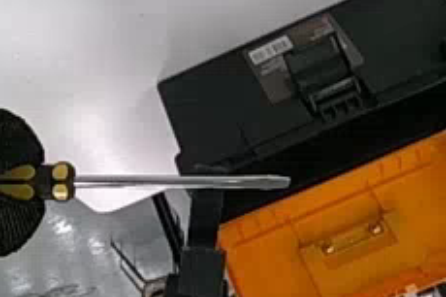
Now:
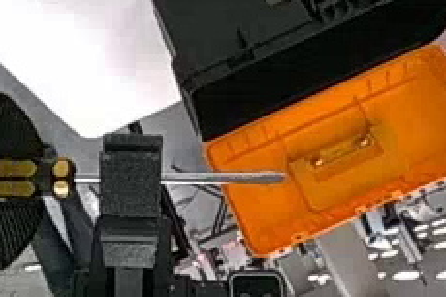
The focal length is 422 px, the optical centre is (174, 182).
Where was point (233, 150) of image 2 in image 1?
[243, 233]
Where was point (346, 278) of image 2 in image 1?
out of view
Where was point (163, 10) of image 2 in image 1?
[170, 108]
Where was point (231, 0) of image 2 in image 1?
[235, 99]
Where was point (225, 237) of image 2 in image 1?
out of view
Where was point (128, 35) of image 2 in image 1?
[139, 124]
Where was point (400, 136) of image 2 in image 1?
[414, 225]
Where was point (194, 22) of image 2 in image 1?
[199, 119]
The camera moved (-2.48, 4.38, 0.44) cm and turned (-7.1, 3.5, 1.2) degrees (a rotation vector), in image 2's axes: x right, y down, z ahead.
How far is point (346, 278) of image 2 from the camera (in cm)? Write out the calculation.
In image 1: out of view, so can't triangulate
Depth by eye ≈ 688.1 cm
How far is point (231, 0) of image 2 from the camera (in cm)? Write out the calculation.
In image 1: (235, 99)
Lens distortion: small
Without the rotation = (235, 99) rotated by (7.1, -3.5, -1.2) degrees = (208, 43)
Disparity in y = 43 - 0 = 43 px
Pixels from centre = 43 - 182 = -139 px
Depth = (focal length · move down - pixels from centre · move ahead) / disparity = (422 · 4.38 - (-139) · 0.44) / 43 = (1848.36 - (-61.16)) / 43 = 1909.52 / 43 = 44.4 cm
